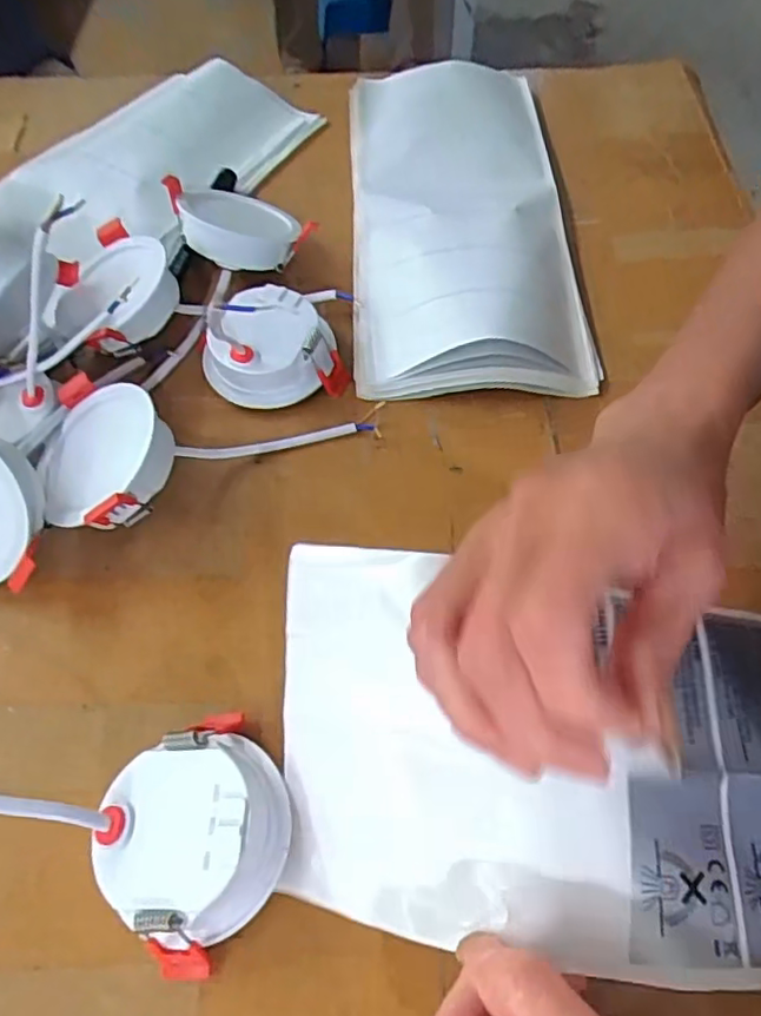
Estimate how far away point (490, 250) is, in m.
0.425
